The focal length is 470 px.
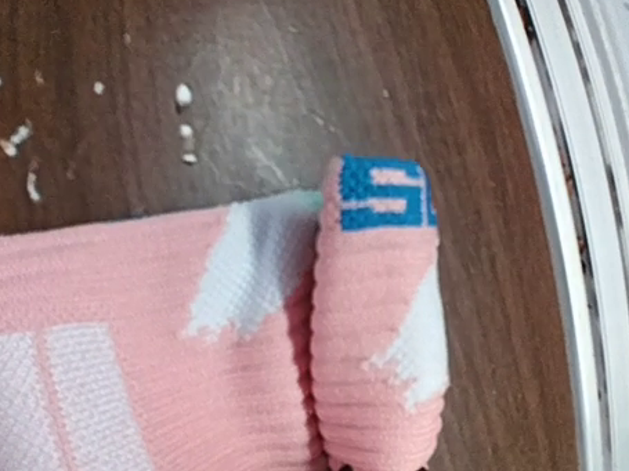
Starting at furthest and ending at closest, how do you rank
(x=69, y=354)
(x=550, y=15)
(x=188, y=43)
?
(x=550, y=15), (x=188, y=43), (x=69, y=354)

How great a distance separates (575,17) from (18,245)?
200 mm

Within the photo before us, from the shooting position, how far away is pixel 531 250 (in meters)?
0.132

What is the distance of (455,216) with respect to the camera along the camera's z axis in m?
0.120

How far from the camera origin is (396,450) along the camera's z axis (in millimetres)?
75

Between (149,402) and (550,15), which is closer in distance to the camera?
(149,402)

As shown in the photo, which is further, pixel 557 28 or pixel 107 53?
pixel 557 28

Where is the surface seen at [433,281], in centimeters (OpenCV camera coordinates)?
(2.1, 0.8, 7.9)

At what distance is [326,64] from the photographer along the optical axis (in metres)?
0.107

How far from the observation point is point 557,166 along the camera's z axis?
14.1 cm

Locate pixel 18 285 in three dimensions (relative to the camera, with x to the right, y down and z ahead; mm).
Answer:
(-50, 8, 68)

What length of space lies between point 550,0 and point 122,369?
18.6 cm

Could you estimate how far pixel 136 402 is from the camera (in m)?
0.074

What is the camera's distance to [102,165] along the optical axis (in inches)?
3.34

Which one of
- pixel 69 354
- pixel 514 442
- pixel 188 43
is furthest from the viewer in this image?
pixel 514 442

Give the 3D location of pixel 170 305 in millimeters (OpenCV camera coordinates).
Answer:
(-26, 12, 81)

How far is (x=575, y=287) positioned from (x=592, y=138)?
0.193 feet

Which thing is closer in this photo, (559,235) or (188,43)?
(188,43)

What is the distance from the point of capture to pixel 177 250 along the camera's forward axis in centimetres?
8.3

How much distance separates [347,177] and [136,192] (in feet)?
0.139

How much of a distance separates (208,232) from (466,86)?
0.087 m

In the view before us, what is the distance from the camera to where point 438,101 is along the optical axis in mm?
121

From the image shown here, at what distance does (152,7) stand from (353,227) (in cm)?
6.6
